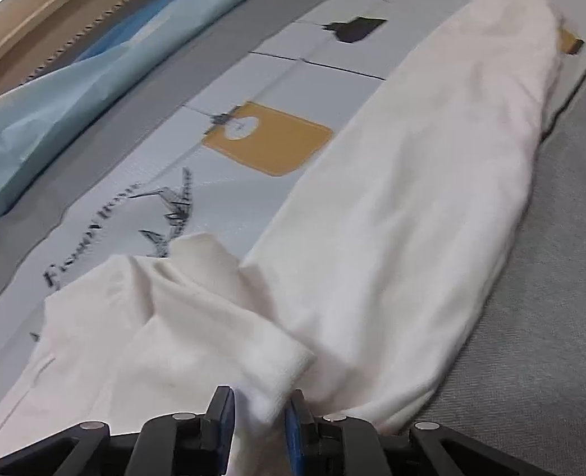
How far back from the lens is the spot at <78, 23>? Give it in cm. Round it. Approx. 91 centimetres
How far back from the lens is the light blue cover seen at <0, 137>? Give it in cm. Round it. Approx. 45 centimetres
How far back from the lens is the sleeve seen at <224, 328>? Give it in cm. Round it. Approx. 16 centimetres
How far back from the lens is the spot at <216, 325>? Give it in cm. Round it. Approx. 16 centimetres
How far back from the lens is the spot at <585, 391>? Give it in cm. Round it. Approx. 14 centimetres
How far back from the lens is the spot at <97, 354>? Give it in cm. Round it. Approx. 25 centimetres
